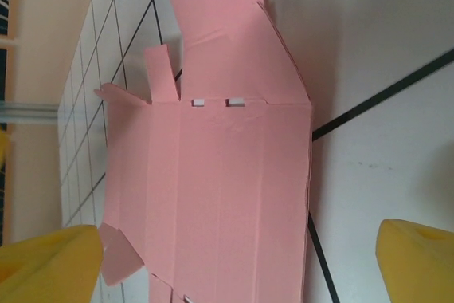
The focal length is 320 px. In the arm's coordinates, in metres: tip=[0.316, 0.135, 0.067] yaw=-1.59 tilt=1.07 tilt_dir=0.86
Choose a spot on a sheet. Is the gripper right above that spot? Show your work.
Sheet: at (231, 169)
Spot straight below the gripper: (353, 218)
Offset right in the picture ≈ -0.081 m
Offset up in the picture ≈ 0.019 m
Picture right, in the arm's axes = (cos(yaw), sin(yaw)) = (cos(-1.59), sin(-1.59)) = (-0.019, -1.000)
Picture up, in the arm's axes = (-sin(yaw), cos(yaw)) = (1.000, -0.019)
Move = offset right × picture right + offset up × picture up = -0.081 × (-0.019, -1.000) + 0.019 × (1.000, -0.019) = (0.021, 0.081) m
Goal = tip + move = (0.316, 0.135) + (0.021, 0.081) = (0.337, 0.216) m
Distance to move = √(0.021² + 0.081²) = 0.084 m
Lined up (within 0.02 m)? 0.084 ≥ 0.02, so no
